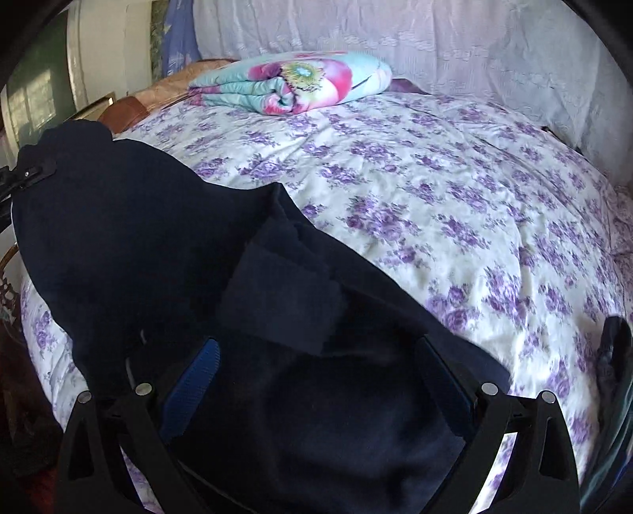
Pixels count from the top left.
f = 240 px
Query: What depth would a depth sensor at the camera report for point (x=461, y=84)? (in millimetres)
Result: 437 millimetres.
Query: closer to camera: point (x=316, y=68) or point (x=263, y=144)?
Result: Point (x=263, y=144).
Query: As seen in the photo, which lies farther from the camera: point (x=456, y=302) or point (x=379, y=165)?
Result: Point (x=379, y=165).
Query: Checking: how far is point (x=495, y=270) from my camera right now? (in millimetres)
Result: 200 millimetres.
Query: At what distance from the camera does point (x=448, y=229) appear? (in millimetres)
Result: 230 millimetres.
